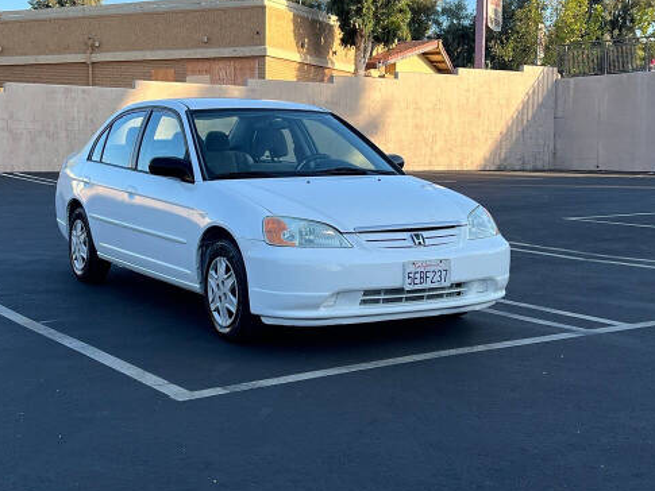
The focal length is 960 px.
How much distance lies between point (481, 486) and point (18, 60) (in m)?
42.1

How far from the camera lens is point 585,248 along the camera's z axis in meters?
11.5

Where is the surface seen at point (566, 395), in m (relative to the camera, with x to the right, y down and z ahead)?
(1.28, 0.81, 5.14)

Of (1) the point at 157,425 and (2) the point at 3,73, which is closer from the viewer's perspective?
(1) the point at 157,425

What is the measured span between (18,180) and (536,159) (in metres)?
19.0

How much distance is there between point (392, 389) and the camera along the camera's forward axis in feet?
17.2

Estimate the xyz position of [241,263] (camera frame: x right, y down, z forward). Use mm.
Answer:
(-552, 116, 6100)

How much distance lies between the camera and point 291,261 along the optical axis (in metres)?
5.80

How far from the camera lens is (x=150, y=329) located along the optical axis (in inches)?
266

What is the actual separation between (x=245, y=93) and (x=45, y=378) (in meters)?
23.1

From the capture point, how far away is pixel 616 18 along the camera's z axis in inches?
2636

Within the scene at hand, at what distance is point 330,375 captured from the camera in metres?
5.51

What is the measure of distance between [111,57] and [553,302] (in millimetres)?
35401

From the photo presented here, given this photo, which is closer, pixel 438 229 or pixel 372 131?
pixel 438 229

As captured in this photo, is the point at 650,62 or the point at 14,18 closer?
the point at 650,62

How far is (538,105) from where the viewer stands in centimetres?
3412

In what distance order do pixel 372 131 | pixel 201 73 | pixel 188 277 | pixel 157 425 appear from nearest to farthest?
pixel 157 425 < pixel 188 277 < pixel 372 131 < pixel 201 73

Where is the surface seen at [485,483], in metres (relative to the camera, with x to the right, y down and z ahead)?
(0.63, 0.96, 3.86)

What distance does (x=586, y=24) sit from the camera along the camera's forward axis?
57317mm

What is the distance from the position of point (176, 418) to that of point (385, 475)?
48.2 inches

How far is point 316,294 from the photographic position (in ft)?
19.0

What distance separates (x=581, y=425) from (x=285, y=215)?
2.27m

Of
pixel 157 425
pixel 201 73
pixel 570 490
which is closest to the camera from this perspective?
pixel 570 490
